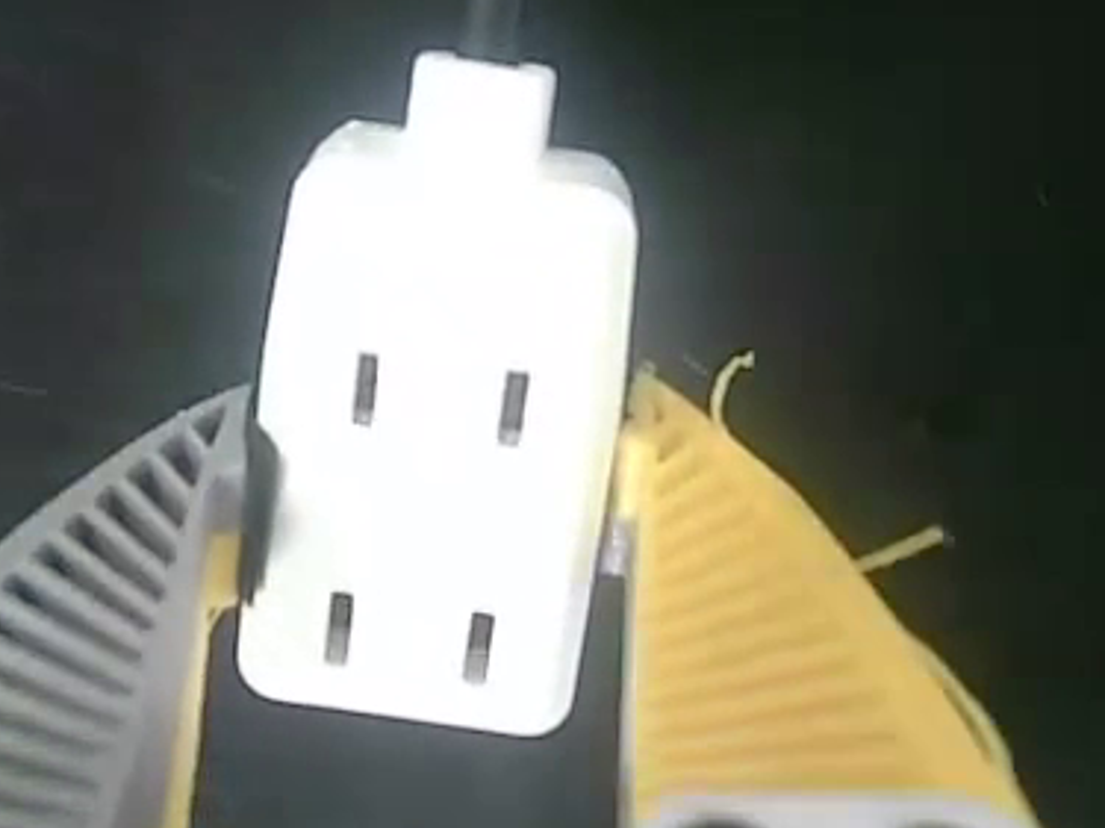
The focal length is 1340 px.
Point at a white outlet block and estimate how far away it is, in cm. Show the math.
Pixel: (443, 384)
Opposite edges: (393, 714), (488, 67)
Apparent span = sqrt((488 - 393)^2 + (714 - 67)^2) = 654 px
Physical span ≈ 6.1 cm
Distance from the camera = focal length * physical span / apparent span = 1340 * 6.1 / 654 = 12.5 cm
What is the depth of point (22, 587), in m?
0.097
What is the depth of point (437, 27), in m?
0.155
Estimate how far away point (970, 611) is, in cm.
20.0
